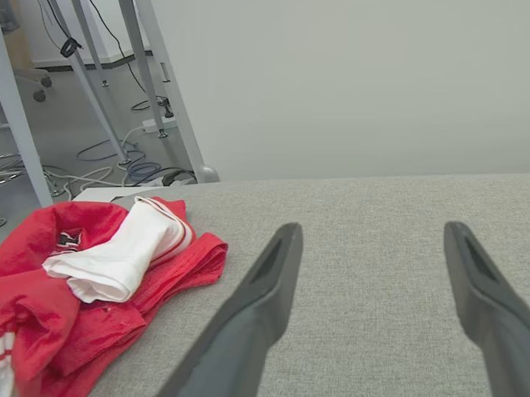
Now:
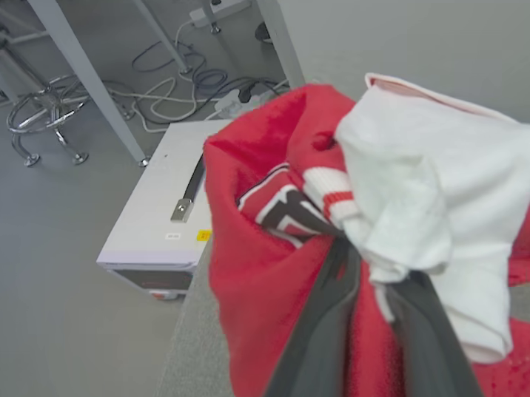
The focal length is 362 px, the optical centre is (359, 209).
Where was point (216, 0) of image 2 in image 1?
[170, 114]
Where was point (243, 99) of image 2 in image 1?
[165, 183]
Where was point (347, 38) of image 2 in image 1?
[227, 119]
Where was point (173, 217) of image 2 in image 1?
hidden
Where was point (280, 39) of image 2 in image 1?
[178, 117]
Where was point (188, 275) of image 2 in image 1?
hidden
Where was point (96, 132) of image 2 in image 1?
[22, 204]
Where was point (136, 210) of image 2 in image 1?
hidden
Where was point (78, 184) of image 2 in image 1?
out of view
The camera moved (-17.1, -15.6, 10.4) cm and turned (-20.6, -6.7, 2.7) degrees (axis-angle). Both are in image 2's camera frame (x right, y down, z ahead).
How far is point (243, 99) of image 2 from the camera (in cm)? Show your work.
In image 1: (165, 183)
Lens distortion: small
With the camera's turn undone = (165, 183) rotated by (20.6, 6.7, -2.7) degrees = (198, 57)
Parallax in x = 198 − 243 = -45 px
Pixels from centre = 198 − 359 = -161 px
Depth = (focal length × move right − pixels from centre × move ahead) / parallax = (362 × (-17.1) − (-161) × 10.4) / (-45) = (-6190.2 − (-1674.4)) / (-45) = -4515.8 / (-45) = 100.4 cm
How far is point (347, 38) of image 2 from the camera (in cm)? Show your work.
In image 1: (227, 119)
Lens distortion: small
With the camera's turn undone = (227, 119) rotated by (20.6, 6.7, -2.7) degrees = (248, -26)
Parallax in x = 248 − 347 = -99 px
Pixels from centre = 248 − 359 = -111 px
Depth = (focal length × move right − pixels from centre × move ahead) / parallax = (362 × (-17.1) − (-111) × 10.4) / (-99) = (-6190.2 − (-1154.4)) / (-99) = -5035.8 / (-99) = 50.9 cm
